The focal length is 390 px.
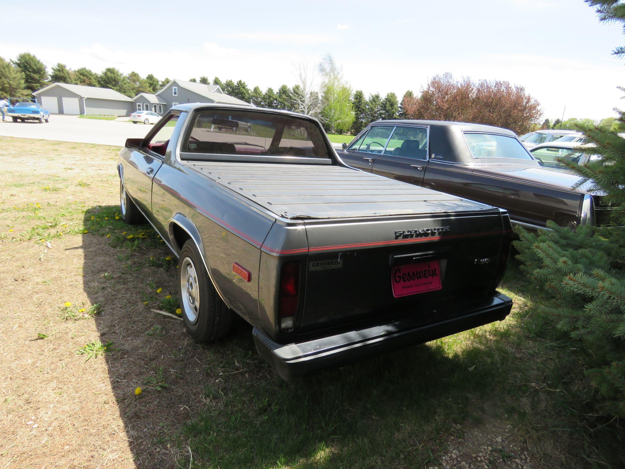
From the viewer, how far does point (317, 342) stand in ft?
6.58

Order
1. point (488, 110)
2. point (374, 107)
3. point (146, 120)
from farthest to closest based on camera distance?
point (374, 107) > point (146, 120) > point (488, 110)

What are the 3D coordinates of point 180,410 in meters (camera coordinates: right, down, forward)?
(-0.78, 1.04, 2.34)

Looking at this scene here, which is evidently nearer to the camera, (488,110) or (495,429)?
(495,429)

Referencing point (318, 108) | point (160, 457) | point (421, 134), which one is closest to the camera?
point (160, 457)

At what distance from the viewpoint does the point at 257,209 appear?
2.08 m

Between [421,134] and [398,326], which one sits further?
[421,134]

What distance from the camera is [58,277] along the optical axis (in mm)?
3852

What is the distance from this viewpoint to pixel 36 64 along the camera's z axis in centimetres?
7394

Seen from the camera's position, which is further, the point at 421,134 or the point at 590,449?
the point at 421,134

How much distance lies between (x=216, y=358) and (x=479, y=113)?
2663 cm

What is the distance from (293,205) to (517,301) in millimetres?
2931

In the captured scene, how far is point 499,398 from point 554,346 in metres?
0.74

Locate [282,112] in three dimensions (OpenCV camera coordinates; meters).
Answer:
(-0.31, -1.23, 4.01)

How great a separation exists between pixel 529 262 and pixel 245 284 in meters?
1.75

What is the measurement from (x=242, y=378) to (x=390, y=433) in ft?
3.32

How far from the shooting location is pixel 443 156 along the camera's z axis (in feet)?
17.4

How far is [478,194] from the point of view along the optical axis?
187 inches

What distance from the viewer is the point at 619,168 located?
2.14m

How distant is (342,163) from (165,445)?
10.2 feet

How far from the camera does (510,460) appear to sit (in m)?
2.15

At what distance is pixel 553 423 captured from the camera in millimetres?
2338

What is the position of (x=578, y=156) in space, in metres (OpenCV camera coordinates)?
(3.52, -1.03, 5.21)
